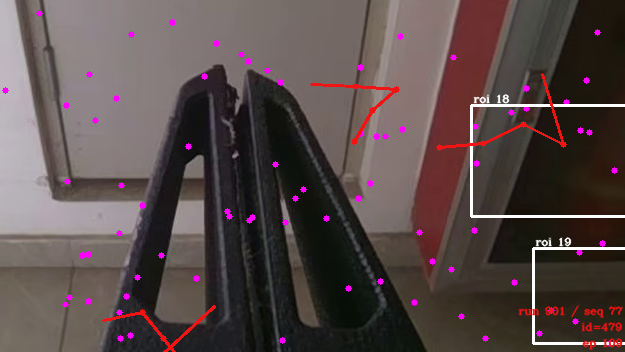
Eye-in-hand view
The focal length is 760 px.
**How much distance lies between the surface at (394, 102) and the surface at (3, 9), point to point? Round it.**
~0.6 metres

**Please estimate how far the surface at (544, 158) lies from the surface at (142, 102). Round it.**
~0.6 metres

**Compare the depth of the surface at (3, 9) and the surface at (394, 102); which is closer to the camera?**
The surface at (3, 9)

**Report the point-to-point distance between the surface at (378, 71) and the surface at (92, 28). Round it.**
~0.5 metres

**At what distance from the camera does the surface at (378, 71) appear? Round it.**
~1.3 metres

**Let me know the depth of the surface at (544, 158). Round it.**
~1.2 metres

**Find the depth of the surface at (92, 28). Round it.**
~1.2 metres

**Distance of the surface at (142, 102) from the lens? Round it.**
~1.3 metres

